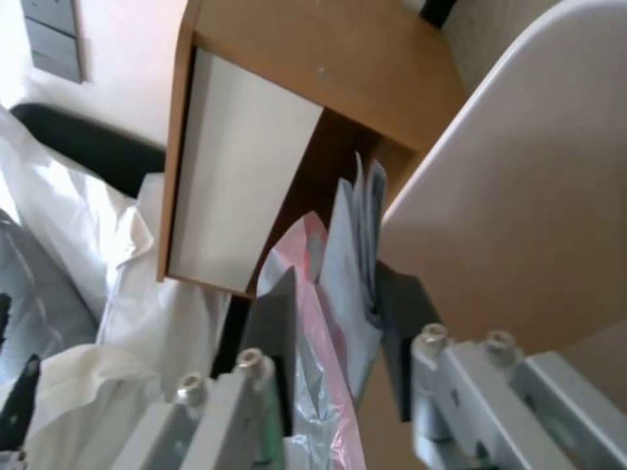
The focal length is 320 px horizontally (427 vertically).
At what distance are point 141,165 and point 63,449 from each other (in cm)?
51.6

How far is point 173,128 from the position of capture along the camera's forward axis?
1.162ft

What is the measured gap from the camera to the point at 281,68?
1.127ft

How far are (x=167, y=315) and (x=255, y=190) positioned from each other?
31.0cm

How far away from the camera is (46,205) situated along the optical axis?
691mm

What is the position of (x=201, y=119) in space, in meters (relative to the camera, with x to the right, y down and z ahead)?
(-0.133, -0.102, 0.370)

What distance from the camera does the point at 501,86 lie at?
0.491 feet

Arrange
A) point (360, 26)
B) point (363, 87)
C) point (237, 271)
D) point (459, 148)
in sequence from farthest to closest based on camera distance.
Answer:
point (237, 271)
point (360, 26)
point (363, 87)
point (459, 148)

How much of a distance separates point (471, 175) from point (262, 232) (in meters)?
0.37

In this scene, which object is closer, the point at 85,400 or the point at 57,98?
the point at 85,400

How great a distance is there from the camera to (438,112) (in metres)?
0.47

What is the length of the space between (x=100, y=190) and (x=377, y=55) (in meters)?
0.63

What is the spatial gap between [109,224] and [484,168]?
76.0 centimetres

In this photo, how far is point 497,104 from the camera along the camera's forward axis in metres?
0.16

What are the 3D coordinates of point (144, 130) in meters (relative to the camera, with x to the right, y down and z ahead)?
(-0.425, -0.197, 0.781)

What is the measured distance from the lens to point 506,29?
0.49 meters

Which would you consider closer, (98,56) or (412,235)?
(412,235)

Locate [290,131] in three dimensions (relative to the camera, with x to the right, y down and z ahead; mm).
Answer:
(-30, -96, 389)

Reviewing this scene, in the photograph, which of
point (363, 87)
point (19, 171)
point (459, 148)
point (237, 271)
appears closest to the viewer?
point (459, 148)

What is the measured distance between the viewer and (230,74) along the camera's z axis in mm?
338

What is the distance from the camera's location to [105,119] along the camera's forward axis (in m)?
0.76

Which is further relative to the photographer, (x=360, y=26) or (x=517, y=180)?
(x=360, y=26)

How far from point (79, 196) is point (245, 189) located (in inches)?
19.63
